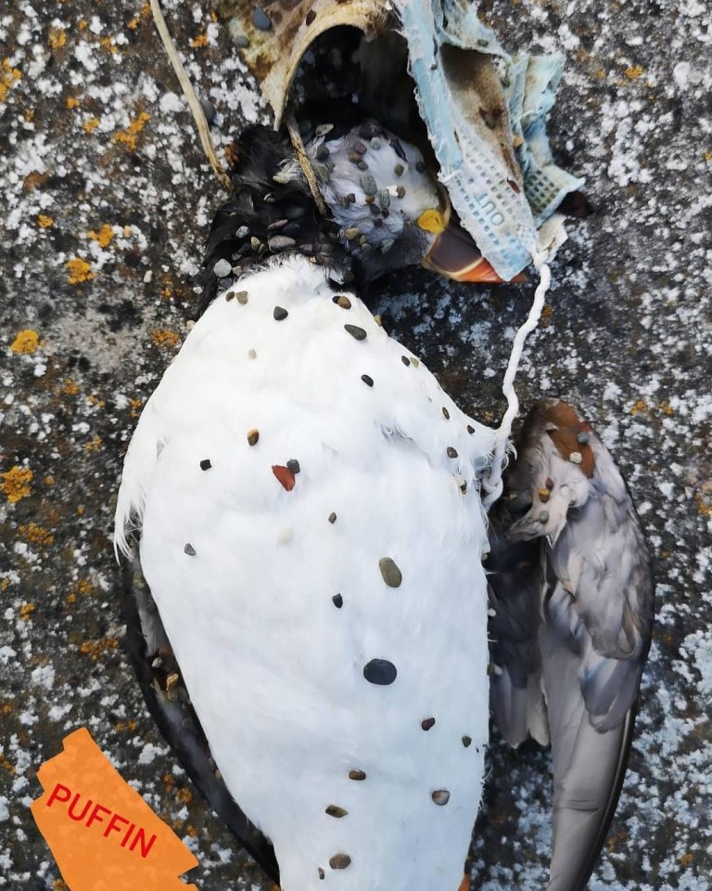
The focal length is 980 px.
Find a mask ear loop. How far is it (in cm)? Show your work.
Location: (509, 383)
Opposite edges: (485, 510), (544, 253)
Size in the image = √((544 − 485)² + (510 − 253)²) = 264 px
Real size ≈ 8.0 cm
Distance from the camera = focal length × real size / size in the image = 980 × 8.0 / 264 = 29.7 cm
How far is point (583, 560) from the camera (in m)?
0.288
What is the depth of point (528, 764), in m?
0.339
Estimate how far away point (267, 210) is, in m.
0.291
